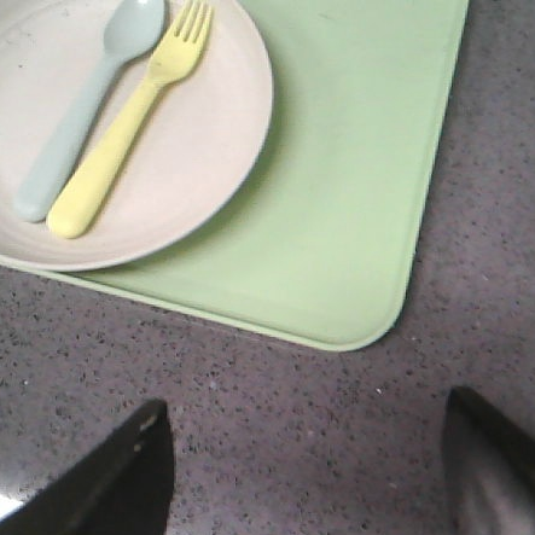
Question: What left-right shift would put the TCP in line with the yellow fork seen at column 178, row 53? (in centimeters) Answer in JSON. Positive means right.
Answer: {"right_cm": -8.0}

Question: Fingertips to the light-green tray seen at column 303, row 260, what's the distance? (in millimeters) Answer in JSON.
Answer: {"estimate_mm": 205}

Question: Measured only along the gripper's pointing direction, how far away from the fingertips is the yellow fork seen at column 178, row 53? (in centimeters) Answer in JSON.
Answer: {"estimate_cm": 27.8}

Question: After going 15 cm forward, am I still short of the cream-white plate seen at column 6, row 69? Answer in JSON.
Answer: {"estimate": true}

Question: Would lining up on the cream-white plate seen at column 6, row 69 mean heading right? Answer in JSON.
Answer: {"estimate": false}

